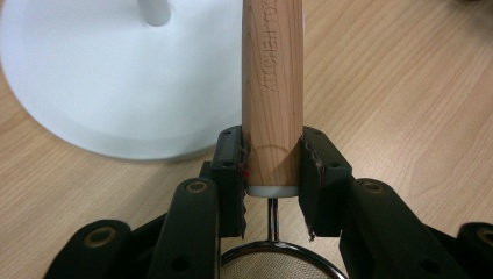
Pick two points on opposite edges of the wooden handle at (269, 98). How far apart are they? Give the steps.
Real span: about 2.3 cm
Edge pixels: (242, 98), (301, 98)
Span in the image = 301 - 242 = 59 px
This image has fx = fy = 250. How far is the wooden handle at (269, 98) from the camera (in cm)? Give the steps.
Distance from the camera = focal length * real span / span in the image = 250 * 2.3 / 59 = 9.7 cm
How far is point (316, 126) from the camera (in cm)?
17.7
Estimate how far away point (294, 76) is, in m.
0.10
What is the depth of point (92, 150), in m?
0.16
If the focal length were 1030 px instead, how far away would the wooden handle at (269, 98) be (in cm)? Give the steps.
Distance from the camera = focal length * real span / span in the image = 1030 * 2.3 / 59 = 40.2 cm
